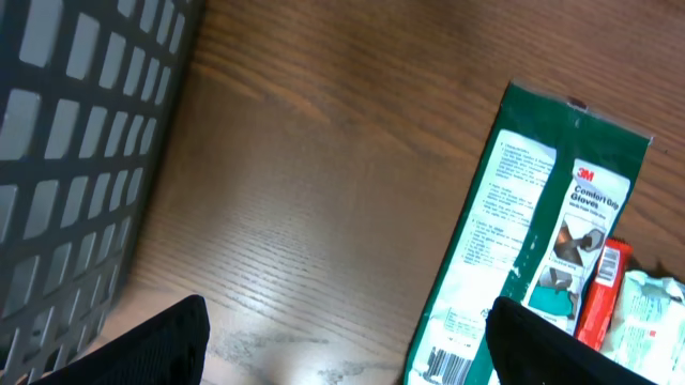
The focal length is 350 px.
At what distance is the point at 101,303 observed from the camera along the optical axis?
0.809 ft

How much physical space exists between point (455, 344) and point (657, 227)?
213 millimetres

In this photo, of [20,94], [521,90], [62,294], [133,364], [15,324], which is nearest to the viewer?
[133,364]

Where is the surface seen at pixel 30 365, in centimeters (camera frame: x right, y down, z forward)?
(-16.7, 9.2, 18.3)

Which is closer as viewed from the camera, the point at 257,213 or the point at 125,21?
the point at 125,21

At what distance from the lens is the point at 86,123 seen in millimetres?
163

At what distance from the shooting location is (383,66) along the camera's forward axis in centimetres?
29.0

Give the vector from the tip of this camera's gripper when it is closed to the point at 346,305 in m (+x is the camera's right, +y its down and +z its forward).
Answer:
(0.002, 0.066, 0.212)

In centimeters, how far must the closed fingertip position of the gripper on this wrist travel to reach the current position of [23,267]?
15.2

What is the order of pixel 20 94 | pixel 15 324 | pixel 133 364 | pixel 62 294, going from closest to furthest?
pixel 133 364 → pixel 20 94 → pixel 15 324 → pixel 62 294

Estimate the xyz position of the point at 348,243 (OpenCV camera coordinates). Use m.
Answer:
(0.003, 0.044, 0.302)

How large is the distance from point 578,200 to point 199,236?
32.3 cm

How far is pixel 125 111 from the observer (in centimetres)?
19.6

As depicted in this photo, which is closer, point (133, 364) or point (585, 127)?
point (133, 364)

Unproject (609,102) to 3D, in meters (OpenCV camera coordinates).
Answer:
(0.230, -0.079, 0.300)

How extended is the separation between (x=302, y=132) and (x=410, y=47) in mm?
115

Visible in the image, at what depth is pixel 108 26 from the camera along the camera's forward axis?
0.16 metres

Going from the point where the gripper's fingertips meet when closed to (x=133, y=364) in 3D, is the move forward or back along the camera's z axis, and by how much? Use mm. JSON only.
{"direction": "back", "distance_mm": 29}

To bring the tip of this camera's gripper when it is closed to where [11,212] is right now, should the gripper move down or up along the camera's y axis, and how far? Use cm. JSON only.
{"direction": "up", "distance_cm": 2.6}

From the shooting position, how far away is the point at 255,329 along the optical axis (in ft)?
1.00

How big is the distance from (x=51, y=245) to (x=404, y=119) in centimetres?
24.6

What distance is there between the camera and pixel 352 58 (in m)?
0.29

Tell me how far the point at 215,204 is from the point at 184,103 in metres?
0.09

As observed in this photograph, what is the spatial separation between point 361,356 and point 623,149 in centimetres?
29.5

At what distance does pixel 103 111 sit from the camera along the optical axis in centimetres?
17.3

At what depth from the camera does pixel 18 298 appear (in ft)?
0.51
